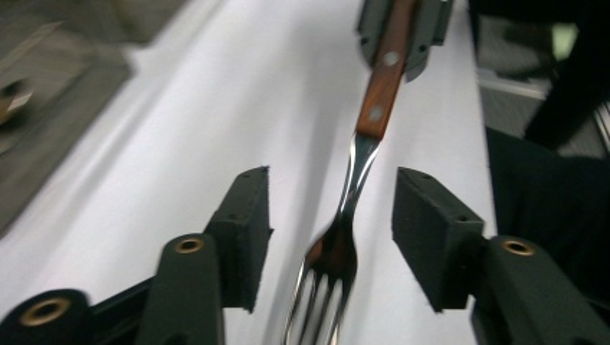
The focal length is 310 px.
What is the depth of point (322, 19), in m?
0.287
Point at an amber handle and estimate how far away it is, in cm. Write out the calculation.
Location: (390, 56)
Opposite edges: (374, 64), (402, 71)
Span in the image = √((402 - 374)² + (71 - 64)²) = 29 px
Real span ≈ 1.2 cm
Depth = focal length · real span / span in the image = 310 · 1.2 / 29 = 12.8 cm
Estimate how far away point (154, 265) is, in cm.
16.1
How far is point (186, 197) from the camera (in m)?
0.183
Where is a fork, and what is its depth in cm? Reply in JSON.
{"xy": [331, 259], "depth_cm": 13.6}
